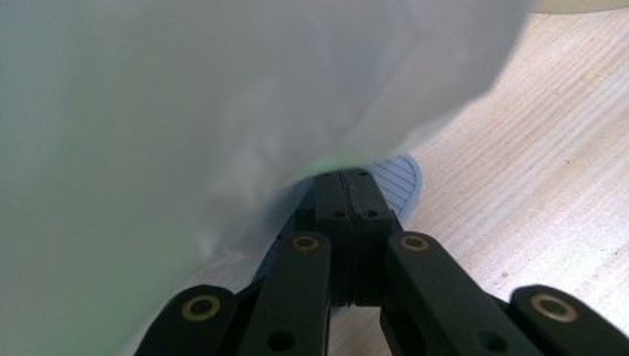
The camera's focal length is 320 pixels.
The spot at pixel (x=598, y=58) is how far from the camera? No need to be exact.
about 12 centimetres

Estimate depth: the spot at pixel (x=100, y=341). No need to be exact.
about 13 centimetres

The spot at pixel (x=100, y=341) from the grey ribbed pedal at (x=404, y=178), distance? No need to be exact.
about 14 centimetres

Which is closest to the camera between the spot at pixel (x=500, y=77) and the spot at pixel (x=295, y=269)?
the spot at pixel (x=295, y=269)

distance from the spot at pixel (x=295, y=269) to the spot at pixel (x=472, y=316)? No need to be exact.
about 3 centimetres

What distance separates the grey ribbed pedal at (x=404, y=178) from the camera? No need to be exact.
about 10 centimetres

